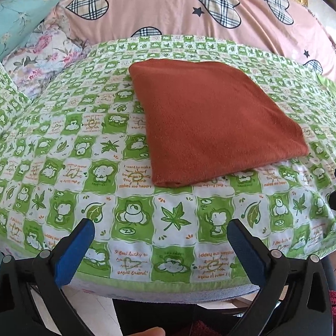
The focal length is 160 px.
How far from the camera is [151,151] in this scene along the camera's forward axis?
0.594 feet

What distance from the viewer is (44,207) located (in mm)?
142

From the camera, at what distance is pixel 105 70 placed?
375mm

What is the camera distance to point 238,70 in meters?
0.289

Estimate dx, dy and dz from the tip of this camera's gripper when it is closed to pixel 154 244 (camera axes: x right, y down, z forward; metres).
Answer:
(-0.005, 0.030, 0.004)

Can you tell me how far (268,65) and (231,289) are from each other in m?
0.672

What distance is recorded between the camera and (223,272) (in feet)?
0.414

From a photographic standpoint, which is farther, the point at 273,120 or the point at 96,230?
the point at 273,120

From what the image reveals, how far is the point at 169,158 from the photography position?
168 millimetres

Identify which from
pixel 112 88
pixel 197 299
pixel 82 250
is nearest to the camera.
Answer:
pixel 82 250

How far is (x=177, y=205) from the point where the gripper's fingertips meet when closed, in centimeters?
2.7

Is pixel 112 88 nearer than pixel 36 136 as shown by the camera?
No

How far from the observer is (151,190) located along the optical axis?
159 millimetres

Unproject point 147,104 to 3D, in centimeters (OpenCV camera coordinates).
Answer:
(-3.1, -9.7, 22.6)

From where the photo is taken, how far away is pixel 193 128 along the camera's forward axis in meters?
0.188

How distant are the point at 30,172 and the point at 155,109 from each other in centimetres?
21.3

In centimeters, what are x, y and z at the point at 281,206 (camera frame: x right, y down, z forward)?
(13.1, 4.3, 14.6)

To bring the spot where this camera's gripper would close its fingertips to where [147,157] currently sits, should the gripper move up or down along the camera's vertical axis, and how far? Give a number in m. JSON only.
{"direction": "up", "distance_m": 0.051}

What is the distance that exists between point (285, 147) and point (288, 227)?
11.4cm

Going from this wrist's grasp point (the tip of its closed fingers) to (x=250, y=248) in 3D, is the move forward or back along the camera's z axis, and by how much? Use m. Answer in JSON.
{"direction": "back", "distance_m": 0.057}

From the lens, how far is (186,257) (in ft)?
0.428

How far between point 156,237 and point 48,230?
0.121 metres

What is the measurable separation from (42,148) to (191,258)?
0.878 ft

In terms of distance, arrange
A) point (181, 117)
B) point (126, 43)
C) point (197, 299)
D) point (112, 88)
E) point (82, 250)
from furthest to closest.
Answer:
point (126, 43)
point (112, 88)
point (181, 117)
point (197, 299)
point (82, 250)

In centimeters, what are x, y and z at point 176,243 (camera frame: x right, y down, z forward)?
(0.8, 6.9, 13.3)

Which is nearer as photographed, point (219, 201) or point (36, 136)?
point (219, 201)

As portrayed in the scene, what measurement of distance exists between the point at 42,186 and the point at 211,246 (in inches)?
8.36
